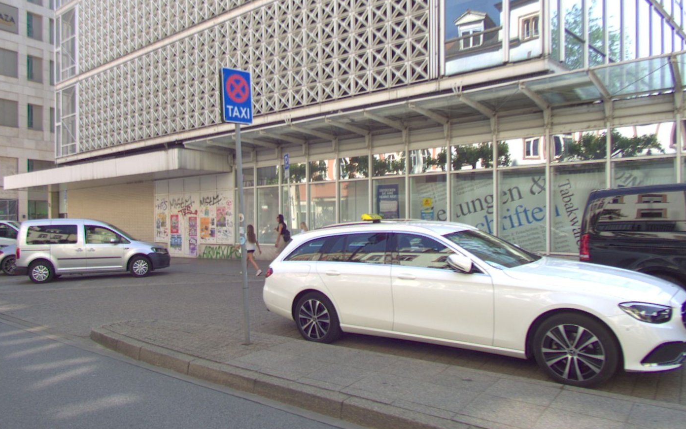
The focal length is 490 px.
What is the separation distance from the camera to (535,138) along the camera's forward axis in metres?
13.5

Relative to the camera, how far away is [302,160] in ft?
58.3

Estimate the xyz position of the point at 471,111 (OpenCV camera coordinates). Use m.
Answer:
(3.52, -2.77, 14.21)

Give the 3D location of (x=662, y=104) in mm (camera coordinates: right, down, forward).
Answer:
(7073, -2374, 11915)

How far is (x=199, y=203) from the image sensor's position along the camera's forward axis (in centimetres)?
2089

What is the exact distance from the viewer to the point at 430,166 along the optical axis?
14.9 metres

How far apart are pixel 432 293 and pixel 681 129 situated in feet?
30.7

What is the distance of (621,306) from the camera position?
4.42 m

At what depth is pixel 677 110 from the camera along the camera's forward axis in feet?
38.5

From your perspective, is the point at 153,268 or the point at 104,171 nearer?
the point at 153,268

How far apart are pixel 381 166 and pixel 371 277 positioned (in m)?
11.8

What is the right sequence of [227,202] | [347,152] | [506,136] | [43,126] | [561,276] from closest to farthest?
[561,276] → [506,136] → [347,152] → [227,202] → [43,126]

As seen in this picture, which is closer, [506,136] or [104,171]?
[506,136]

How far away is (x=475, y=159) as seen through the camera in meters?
16.4

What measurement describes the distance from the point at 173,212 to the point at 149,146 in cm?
309

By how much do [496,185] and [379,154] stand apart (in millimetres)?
3962

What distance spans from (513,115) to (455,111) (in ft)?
5.27

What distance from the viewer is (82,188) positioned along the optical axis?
2660cm

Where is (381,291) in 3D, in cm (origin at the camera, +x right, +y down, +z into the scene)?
(43, 84, 565)

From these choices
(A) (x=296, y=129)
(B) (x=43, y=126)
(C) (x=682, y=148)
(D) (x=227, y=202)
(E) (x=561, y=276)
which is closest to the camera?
(E) (x=561, y=276)

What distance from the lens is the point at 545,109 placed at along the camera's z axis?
42.7 ft

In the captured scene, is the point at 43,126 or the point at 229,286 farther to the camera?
the point at 43,126

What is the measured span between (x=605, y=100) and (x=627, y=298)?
9304 millimetres
